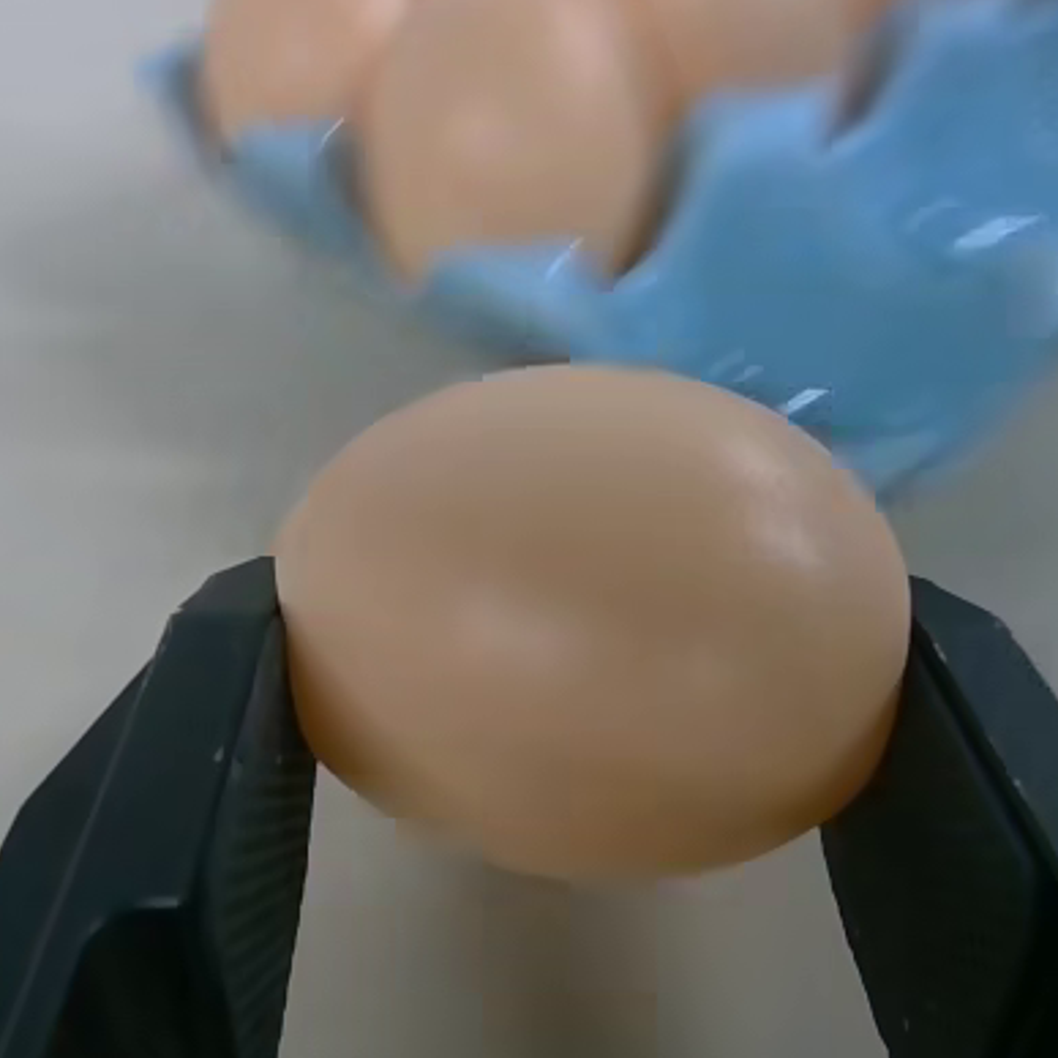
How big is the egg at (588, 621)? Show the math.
Physical span ≈ 4.5 cm
Edge pixels: (287, 621), (906, 621)
Span in the image = 906 − 287 = 619 px
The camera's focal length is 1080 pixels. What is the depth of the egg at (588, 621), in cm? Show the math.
Distance = focal length × physical span / span in the image = 1080 × 4.5 / 619 = 7.9 cm
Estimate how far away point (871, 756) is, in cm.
7.5
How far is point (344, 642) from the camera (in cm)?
7.7
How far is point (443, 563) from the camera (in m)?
0.08
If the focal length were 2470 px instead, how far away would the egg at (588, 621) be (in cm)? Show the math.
Distance = focal length × physical span / span in the image = 2470 × 4.5 / 619 = 18.0 cm
